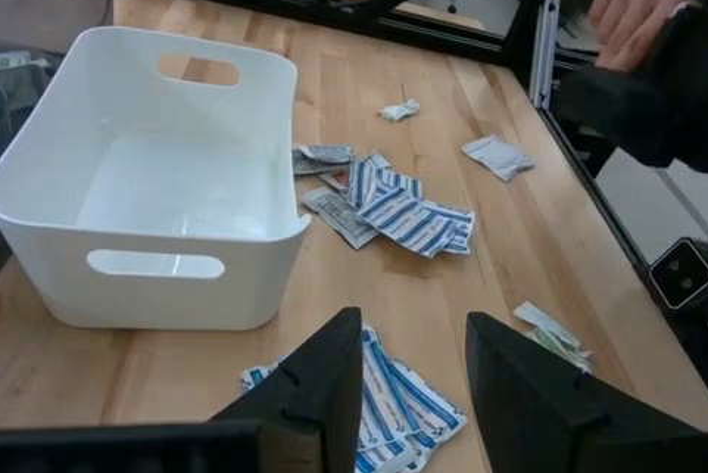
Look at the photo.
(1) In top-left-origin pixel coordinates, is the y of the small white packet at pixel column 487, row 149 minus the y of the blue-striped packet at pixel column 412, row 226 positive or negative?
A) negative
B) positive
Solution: A
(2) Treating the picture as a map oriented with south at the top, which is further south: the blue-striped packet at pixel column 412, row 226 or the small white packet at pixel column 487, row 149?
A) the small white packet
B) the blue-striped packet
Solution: A
